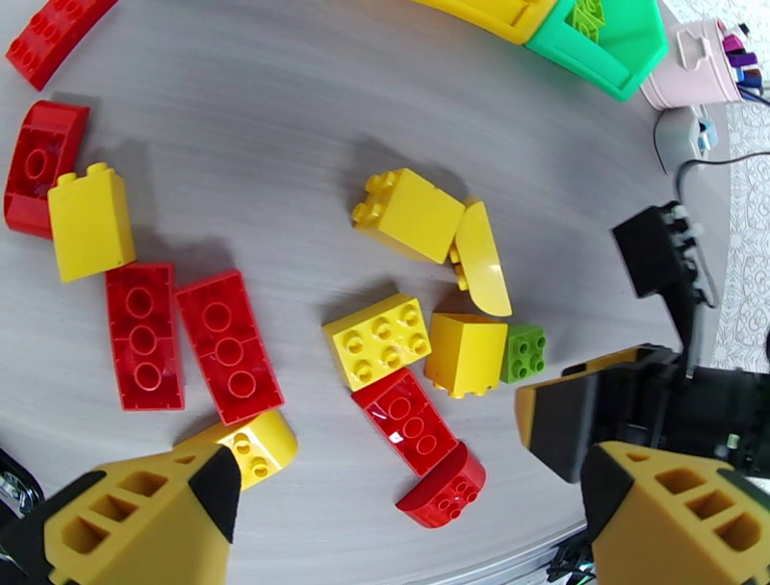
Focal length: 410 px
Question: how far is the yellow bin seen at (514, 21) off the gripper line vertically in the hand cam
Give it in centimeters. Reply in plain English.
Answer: The vertical component of the yellow bin seen at (514, 21)'s offset from the gripper axis, in the wrist image, is 13.4 cm up.

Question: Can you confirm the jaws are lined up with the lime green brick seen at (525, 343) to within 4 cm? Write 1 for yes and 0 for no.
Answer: 0

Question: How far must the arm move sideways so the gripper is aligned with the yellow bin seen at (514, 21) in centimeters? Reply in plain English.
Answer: The horizontal offset in the image from the tool tip to the yellow bin seen at (514, 21) is 6.8 cm to the right.

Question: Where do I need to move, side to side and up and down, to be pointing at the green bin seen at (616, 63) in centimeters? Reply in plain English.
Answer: In its own frame, the gripper should go toward the green bin seen at (616, 63) by 16.3 cm to the right and 12.4 cm up.

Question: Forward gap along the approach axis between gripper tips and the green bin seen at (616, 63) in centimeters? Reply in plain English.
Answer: The forward offset of the green bin seen at (616, 63) from the gripper's fingertips along the approach axis is 22.3 cm.

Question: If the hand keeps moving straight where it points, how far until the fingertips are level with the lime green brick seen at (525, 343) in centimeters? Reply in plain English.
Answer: Moving straight along its axis, the tool tip reaches the level of the lime green brick seen at (525, 343) after 14.5 cm.

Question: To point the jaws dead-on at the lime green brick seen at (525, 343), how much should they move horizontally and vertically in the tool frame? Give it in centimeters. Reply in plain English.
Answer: The sideways and vertical offset from the gripper's axis to the lime green brick seen at (525, 343) is 8.0 cm to the right and 6.3 cm down.

